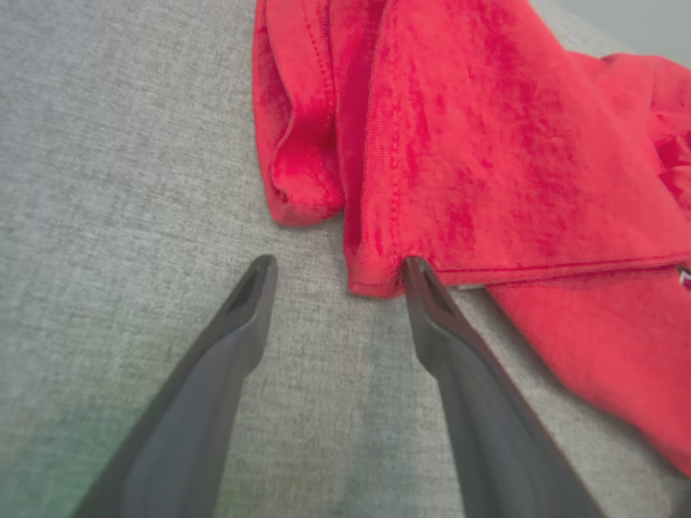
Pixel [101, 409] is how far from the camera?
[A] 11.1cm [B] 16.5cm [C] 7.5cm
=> C
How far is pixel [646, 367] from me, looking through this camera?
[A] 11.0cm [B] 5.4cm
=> A
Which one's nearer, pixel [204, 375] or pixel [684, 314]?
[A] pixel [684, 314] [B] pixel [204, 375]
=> B
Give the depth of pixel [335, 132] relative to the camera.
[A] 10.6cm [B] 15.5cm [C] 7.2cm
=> A
